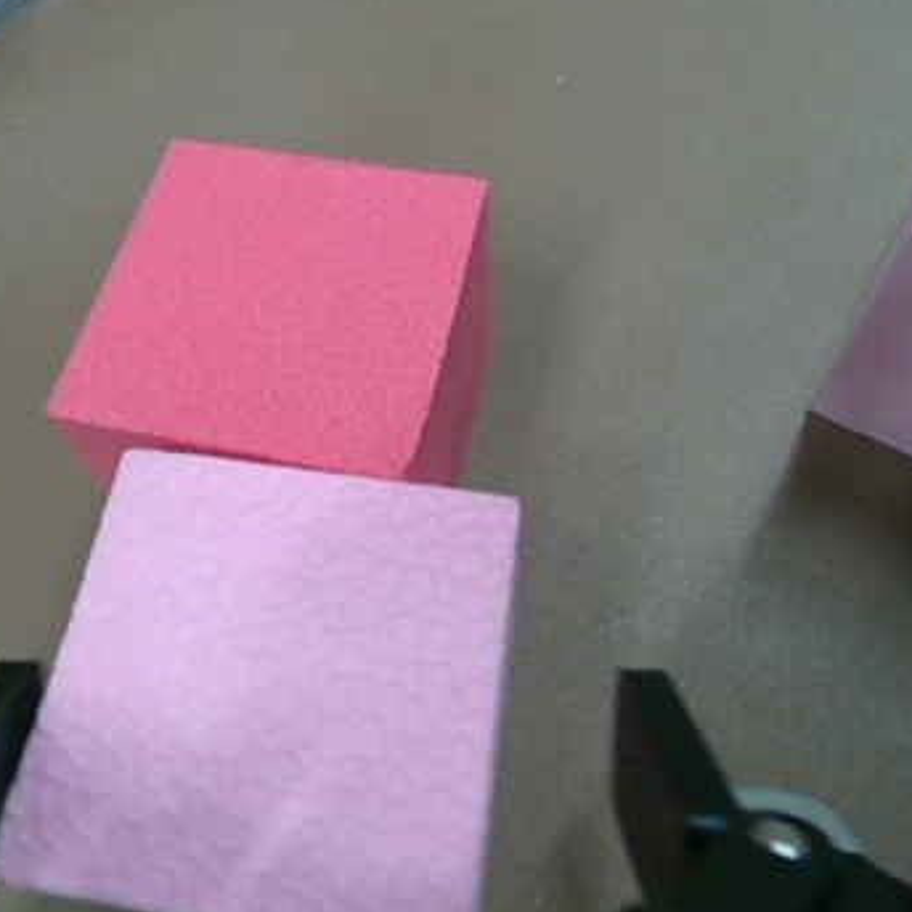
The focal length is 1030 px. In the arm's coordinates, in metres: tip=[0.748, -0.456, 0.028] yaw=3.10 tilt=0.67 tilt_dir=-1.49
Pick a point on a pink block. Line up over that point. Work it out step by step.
Pink block: pixel (261, 756)
Where the gripper would land: (330, 726)
Offset right in the image: about -0.004 m
Offset up in the image: about -0.010 m
Image right, in the arm's axes = (cos(yaw), sin(yaw)) = (cos(3.10), sin(3.10)) = (-0.999, 0.042)
Image up, in the arm's axes = (-sin(yaw), cos(yaw)) = (-0.042, -0.999)
Move = offset right * image right + offset up * image up = -0.004 * (-0.999, 0.042) + (-0.010) * (-0.042, -0.999) = (0.004, 0.010) m
New position = tip + move = (0.748, -0.456) + (0.004, 0.010) = (0.752, -0.446) m
Distance to move = sqrt(0.004^2 + 0.010^2) = 0.011 m
Lined up before moving (within 0.02 m)? 0.011 < 0.02, so yes
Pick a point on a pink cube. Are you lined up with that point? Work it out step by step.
Pink cube: pixel (290, 314)
Where the gripper would land: (330, 726)
Offset right in the image: about -0.002 m
Offset up in the image: about 0.059 m
Image right, in the arm's axes = (cos(yaw), sin(yaw)) = (cos(3.10), sin(3.10)) = (-0.999, 0.042)
Image up, in the arm's axes = (-sin(yaw), cos(yaw)) = (-0.042, -0.999)
Move = offset right * image right + offset up * image up = -0.002 * (-0.999, 0.042) + 0.059 * (-0.042, -0.999) = (0.000, -0.059) m
New position = tip + move = (0.748, -0.456) + (0.000, -0.059) = (0.748, -0.515) m
Distance to move = sqrt(0.000^2 + (-0.059)^2) = 0.059 m
Lined up (within 0.02 m)? 0.059 >= 0.02, so no
